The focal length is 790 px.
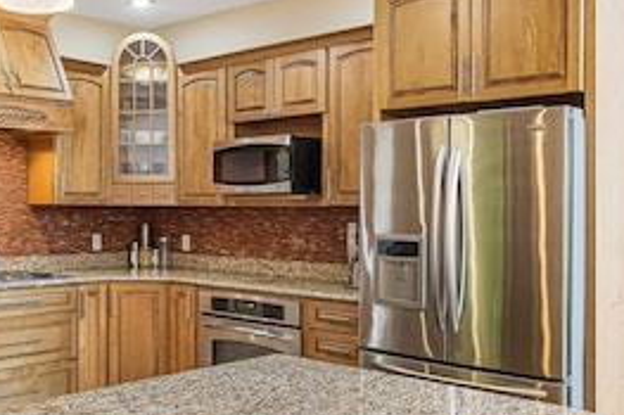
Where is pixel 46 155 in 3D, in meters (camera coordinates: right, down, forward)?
(-1.71, -0.34, 4.91)

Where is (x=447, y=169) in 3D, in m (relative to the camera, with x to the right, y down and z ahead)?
(0.52, -0.15, 3.41)

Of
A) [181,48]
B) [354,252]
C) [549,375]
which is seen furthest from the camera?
[181,48]

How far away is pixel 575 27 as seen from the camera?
3340 millimetres

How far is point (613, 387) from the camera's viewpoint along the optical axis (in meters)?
3.45

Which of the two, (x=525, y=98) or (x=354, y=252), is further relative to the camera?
(x=354, y=252)

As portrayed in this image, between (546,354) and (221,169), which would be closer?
(546,354)

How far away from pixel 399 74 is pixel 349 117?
706mm

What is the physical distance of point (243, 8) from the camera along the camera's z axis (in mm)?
5306

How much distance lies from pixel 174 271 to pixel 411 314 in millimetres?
2344

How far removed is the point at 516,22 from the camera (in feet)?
11.4

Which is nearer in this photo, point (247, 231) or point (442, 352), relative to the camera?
point (442, 352)

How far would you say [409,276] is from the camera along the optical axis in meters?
3.54

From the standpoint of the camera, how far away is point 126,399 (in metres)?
1.55

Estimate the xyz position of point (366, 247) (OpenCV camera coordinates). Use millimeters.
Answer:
(222, 184, 3675)

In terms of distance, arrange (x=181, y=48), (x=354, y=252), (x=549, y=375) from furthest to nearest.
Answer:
(x=181, y=48)
(x=354, y=252)
(x=549, y=375)

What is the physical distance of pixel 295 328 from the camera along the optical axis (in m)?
4.18

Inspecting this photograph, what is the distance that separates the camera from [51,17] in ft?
15.8

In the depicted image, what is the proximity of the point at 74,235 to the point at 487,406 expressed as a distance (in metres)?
4.15

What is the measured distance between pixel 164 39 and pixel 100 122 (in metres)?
0.88

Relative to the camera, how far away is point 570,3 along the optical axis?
3.35 meters

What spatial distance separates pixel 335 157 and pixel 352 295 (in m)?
0.82

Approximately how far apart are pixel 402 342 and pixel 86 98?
2.70 m
